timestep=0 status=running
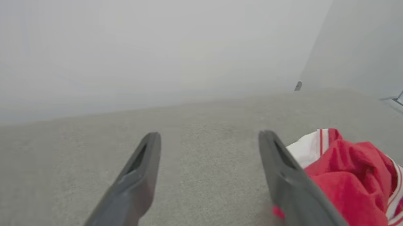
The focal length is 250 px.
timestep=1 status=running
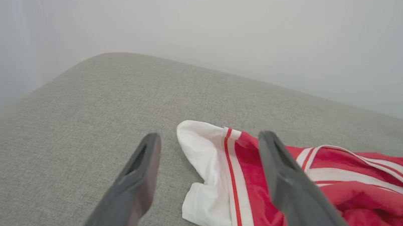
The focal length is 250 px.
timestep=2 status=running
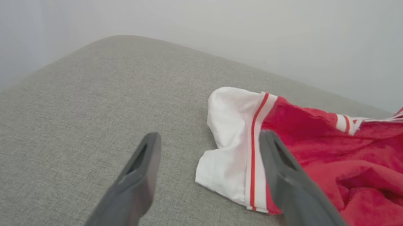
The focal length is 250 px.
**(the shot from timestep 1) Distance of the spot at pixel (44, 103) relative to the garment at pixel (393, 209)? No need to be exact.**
42 centimeters

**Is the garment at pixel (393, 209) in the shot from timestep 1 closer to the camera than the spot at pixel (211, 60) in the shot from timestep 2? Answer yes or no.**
Yes

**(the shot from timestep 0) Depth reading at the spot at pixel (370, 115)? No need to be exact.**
56 centimeters

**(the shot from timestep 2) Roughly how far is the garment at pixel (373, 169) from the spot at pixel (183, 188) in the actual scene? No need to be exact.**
17 centimeters

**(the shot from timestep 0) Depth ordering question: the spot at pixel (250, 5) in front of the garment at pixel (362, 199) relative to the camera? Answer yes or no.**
No

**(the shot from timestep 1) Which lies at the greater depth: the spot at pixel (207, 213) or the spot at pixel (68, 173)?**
The spot at pixel (68, 173)

